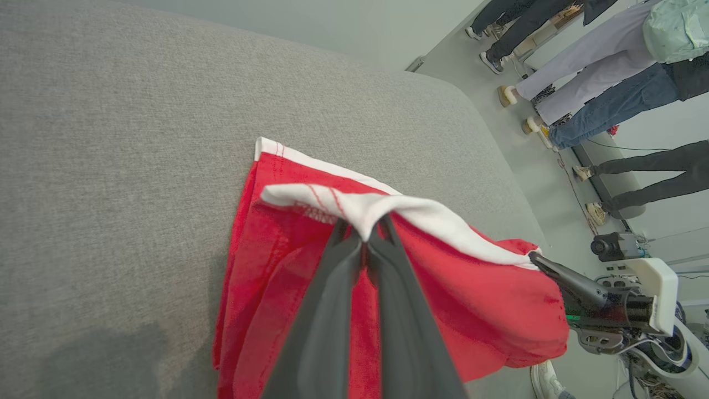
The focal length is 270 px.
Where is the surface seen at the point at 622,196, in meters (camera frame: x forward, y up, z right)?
(1.989, -0.035, 2.067)

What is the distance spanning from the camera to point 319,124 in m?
0.236

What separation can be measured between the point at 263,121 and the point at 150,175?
0.279 feet

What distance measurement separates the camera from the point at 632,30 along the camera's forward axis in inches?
48.00

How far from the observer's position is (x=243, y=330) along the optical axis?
0.425ft

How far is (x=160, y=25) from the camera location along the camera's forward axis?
0.190m

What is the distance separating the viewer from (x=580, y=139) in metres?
1.845

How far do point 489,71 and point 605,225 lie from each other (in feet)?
4.819

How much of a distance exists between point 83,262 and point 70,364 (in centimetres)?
4.0

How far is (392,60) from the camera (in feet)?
2.507

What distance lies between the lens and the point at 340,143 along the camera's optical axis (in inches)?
9.53

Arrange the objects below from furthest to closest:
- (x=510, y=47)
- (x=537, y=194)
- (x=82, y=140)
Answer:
(x=510, y=47)
(x=537, y=194)
(x=82, y=140)

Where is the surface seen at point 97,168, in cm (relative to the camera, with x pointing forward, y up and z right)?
(12.7, 1.1, -12.5)

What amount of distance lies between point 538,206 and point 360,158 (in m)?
1.537

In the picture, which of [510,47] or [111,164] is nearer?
[111,164]

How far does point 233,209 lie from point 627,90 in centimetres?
225.0

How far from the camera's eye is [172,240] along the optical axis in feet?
0.438

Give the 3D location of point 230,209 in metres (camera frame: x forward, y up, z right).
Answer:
(0.157, -0.010, -0.072)

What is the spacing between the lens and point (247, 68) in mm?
217

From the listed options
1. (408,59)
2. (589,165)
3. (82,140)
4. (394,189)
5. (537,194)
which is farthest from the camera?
(589,165)

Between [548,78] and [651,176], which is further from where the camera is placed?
[651,176]

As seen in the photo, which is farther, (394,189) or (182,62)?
(394,189)

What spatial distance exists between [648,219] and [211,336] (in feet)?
10.382
